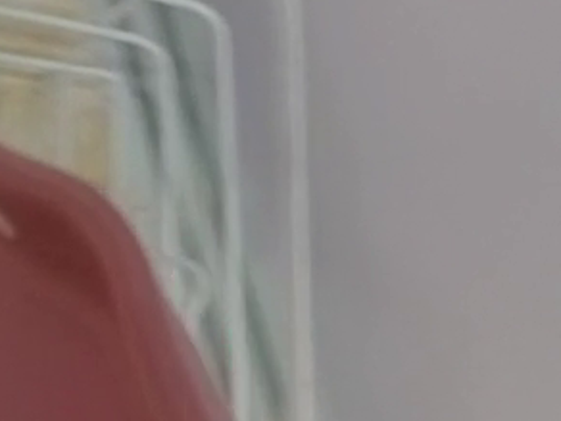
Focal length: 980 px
The distance between the camera and the surface at (467, 391) comes out to 36.2 centimetres.
Measured point to point, the surface at (8, 79) and the surface at (179, 89) are 7.2 centimetres apart.
Between the surface at (392, 314) and the surface at (504, 68), the one that lies farther from the camera is the surface at (392, 314).
The surface at (316, 362) lies at roughly 42.8 centimetres from the camera.
Measured from the camera, the surface at (179, 89) is 39.8 centimetres away.
The actual distance between the surface at (314, 218) and the surface at (504, 68) is close to 12.1 centimetres.
The camera sees the surface at (314, 218) at a depth of 41.5 centimetres.
